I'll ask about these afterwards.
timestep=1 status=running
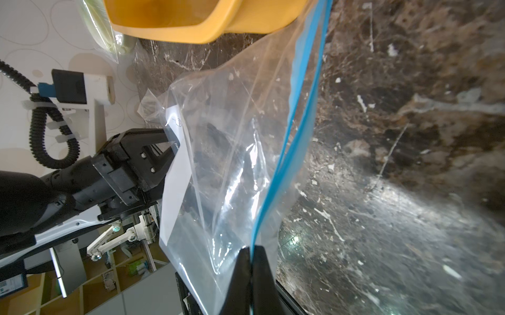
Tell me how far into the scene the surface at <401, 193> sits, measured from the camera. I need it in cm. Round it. 11 centimeters
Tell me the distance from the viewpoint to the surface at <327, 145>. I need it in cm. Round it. 13 centimeters
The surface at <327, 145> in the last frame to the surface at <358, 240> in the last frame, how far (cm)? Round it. 7 centimeters
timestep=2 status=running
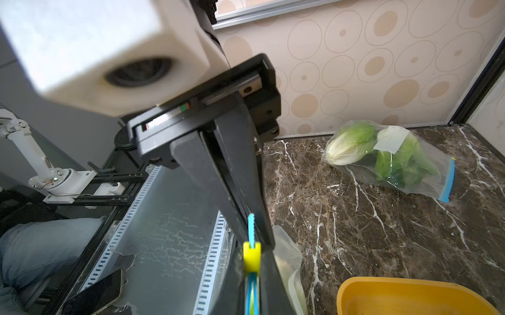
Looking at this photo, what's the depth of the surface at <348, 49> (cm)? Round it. 56 centimeters
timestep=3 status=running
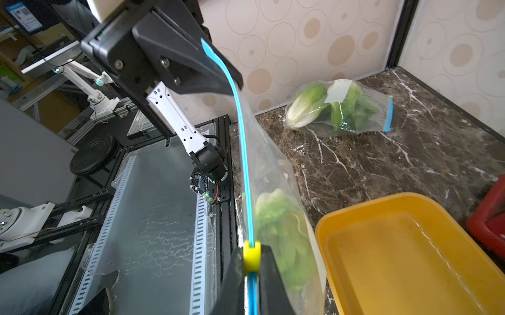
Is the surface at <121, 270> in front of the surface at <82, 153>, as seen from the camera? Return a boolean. true
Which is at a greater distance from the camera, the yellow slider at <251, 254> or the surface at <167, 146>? the surface at <167, 146>
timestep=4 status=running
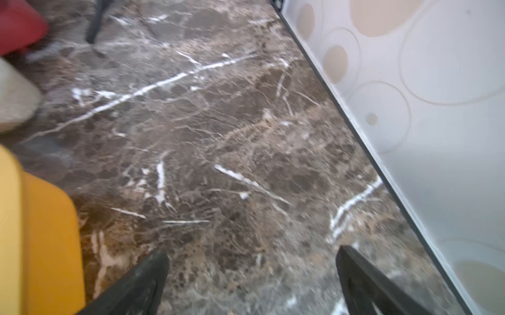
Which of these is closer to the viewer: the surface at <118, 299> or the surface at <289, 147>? the surface at <118, 299>
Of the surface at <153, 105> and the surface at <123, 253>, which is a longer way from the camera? the surface at <153, 105>
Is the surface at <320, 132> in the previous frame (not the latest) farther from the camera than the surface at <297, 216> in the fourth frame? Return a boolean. true
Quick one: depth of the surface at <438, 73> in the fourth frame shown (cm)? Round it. 19 centimeters
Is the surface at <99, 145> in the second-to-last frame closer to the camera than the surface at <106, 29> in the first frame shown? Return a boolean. false
